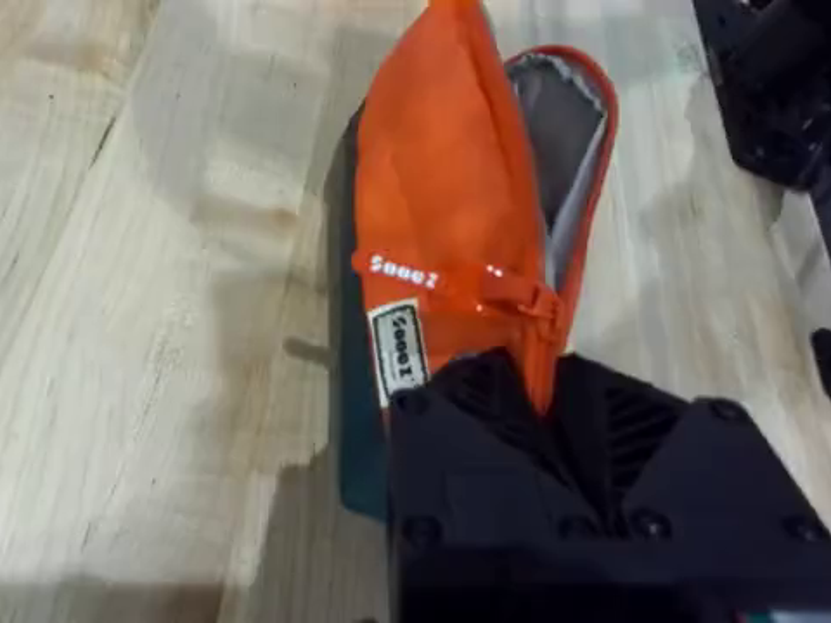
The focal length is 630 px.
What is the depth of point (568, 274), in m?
0.214
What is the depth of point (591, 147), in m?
0.228
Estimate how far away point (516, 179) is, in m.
0.206
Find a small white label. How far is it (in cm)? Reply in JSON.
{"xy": [392, 319], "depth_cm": 20.1}
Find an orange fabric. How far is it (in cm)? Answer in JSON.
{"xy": [450, 227], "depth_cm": 20.3}
